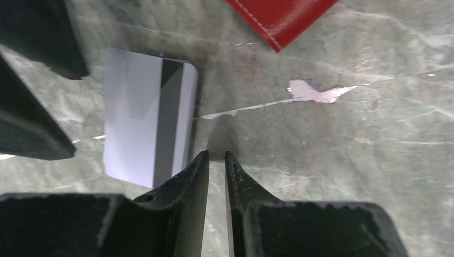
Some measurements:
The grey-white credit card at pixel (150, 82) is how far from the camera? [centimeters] Roughly 13.3 centimeters from the viewpoint.
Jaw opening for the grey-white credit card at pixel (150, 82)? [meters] That'd be about 0.056 meters.
